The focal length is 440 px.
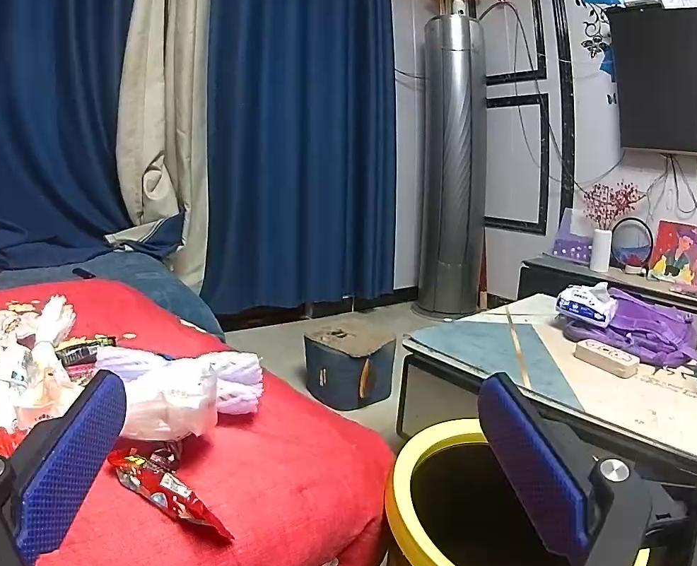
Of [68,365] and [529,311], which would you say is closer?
[68,365]

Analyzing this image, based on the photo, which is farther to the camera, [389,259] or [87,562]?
[389,259]

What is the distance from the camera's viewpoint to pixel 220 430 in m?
0.34

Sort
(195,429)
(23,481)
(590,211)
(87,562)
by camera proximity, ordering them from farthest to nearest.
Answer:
(590,211) > (195,429) > (87,562) > (23,481)

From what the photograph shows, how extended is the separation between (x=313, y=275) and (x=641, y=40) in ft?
7.11

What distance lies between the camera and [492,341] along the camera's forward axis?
99.9 cm

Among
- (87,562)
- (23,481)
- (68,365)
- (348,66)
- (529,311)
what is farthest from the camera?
(348,66)

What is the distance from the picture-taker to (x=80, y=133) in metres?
1.49

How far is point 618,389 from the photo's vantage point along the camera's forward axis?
72.5cm

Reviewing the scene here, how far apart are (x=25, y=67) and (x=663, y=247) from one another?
3.01 m

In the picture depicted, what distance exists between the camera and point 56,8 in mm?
1279

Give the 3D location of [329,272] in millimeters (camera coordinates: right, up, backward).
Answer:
(-107, 58, -2388)

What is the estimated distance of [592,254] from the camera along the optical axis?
1834 mm

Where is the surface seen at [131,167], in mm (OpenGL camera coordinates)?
(-894, 474, -1594)

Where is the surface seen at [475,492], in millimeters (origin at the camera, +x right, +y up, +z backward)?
(154, -247, -454)

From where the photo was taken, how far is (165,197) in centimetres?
168.3

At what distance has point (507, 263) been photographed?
2565mm

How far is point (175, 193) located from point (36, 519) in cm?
186.7

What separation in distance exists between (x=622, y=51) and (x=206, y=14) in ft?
6.79

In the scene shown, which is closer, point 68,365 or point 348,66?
point 68,365

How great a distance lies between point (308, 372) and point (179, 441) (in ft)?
4.27

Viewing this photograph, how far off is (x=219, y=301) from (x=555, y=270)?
63.97 inches

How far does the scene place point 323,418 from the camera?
39.3 cm
